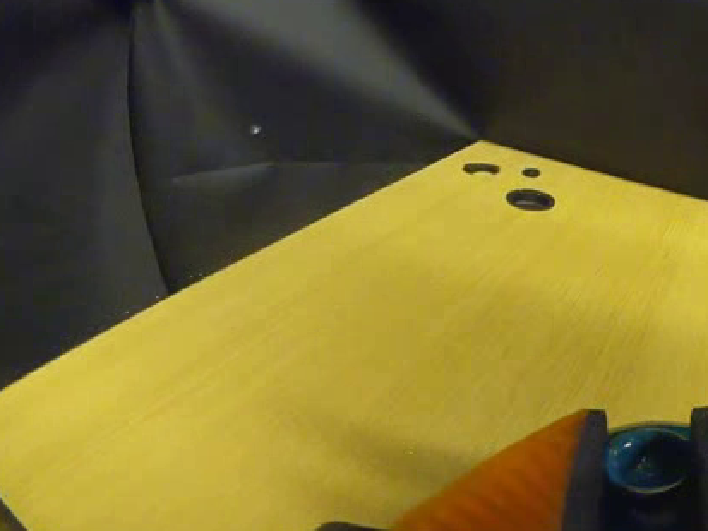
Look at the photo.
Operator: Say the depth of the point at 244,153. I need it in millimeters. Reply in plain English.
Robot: It's 761 mm away.
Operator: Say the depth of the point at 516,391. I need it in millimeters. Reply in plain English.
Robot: Around 339 mm.
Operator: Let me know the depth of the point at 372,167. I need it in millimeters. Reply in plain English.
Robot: The point at 372,167 sits about 769 mm away.
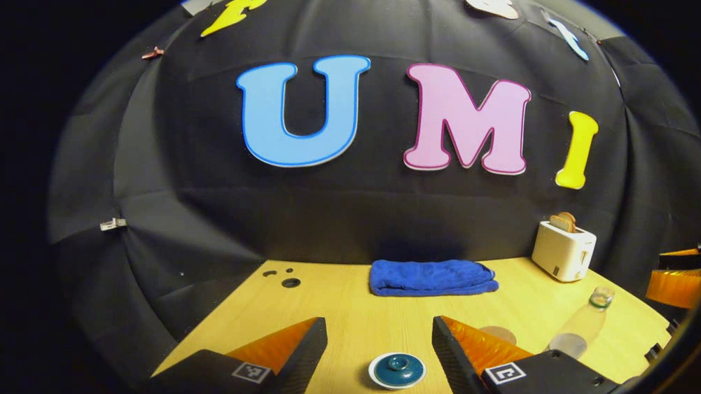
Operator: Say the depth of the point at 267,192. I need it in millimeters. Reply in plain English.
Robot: It's 567 mm away.
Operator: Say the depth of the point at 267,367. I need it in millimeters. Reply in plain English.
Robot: Around 70 mm.
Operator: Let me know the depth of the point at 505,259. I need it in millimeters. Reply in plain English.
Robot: The point at 505,259 sits about 587 mm away.
